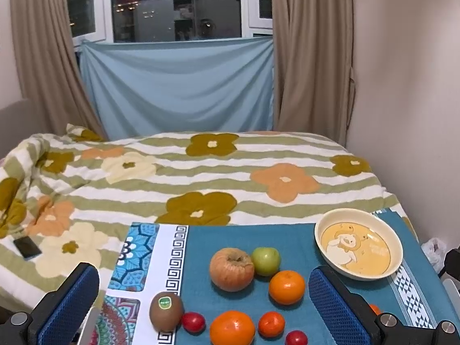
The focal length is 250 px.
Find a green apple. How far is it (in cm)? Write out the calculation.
Position in the image: (266, 260)
Edge pixels: (266, 247), (266, 276)
Apparent size = 276 - 247 = 29 px
True size ~ 4.8 cm
Distance from the camera = focal length * true size / apparent size = 250 * 4.8 / 29 = 41.4 cm
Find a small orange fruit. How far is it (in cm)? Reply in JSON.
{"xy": [286, 283], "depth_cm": 34.7}
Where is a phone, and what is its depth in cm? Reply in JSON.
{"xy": [27, 247], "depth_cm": 71.8}
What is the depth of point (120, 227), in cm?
82.6
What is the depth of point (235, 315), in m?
0.305
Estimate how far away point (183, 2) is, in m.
1.264
